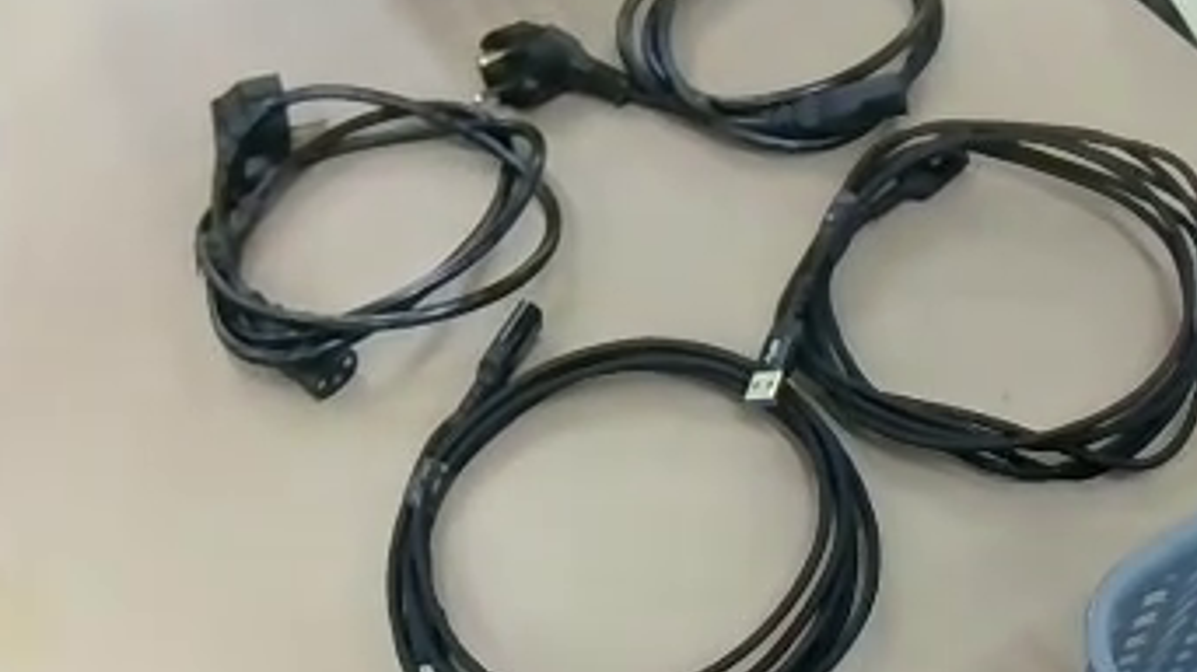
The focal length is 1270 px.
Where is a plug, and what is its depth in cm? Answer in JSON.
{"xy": [530, 61], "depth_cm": 53.3}
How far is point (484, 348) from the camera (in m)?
0.49
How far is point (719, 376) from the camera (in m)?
0.46
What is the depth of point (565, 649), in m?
0.42
